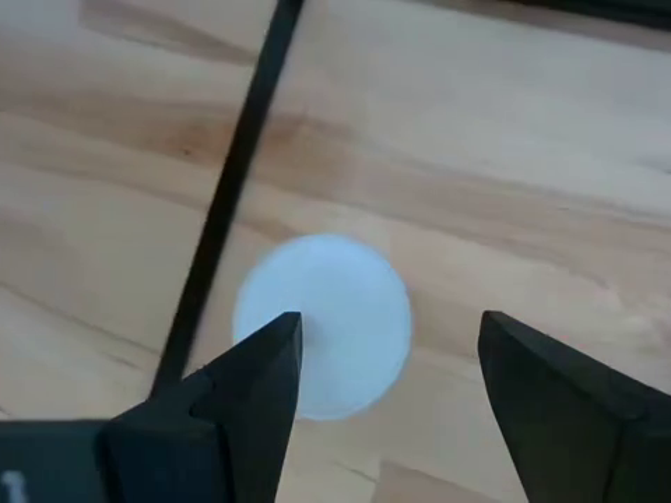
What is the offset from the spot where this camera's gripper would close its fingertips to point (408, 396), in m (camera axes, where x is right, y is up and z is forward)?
(0.014, -0.036, 0.063)

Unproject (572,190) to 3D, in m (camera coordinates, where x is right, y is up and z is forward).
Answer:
(0.090, 0.023, 0.168)

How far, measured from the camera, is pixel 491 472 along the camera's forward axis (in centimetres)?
16.2

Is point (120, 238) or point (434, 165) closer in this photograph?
point (434, 165)

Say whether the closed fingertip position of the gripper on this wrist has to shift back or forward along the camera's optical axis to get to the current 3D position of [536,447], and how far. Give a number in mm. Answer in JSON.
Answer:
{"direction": "back", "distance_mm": 29}

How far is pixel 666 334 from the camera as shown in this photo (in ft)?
0.513

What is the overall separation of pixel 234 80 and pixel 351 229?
86 millimetres

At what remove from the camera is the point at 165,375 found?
0.191m

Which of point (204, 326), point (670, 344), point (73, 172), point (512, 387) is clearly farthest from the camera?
point (73, 172)

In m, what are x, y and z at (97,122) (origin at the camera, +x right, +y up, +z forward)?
(-0.110, 0.060, 0.213)

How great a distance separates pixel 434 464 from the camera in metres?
0.166

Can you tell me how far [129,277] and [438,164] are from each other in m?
0.140

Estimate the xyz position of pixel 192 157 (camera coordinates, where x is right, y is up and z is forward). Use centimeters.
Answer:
(-6.2, 4.1, 20.1)

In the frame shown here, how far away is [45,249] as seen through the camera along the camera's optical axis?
210mm

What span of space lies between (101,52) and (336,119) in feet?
0.395

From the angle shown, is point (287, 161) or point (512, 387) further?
point (287, 161)

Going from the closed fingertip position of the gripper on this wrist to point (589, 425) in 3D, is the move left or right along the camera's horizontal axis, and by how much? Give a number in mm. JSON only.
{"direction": "right", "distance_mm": 23}

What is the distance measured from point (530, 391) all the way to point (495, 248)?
0.097 metres

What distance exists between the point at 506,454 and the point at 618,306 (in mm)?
67

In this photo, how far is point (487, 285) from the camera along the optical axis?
17.0 cm

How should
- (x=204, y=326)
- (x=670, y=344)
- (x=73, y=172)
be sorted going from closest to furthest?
(x=670, y=344) → (x=204, y=326) → (x=73, y=172)

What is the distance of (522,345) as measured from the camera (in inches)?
3.32

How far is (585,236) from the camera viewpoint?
0.165 metres

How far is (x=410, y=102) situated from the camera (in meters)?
0.185

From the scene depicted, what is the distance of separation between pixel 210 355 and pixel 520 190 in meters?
0.140

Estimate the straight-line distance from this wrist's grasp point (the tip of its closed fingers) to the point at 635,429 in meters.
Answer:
0.058

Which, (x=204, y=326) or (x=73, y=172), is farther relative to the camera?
(x=73, y=172)
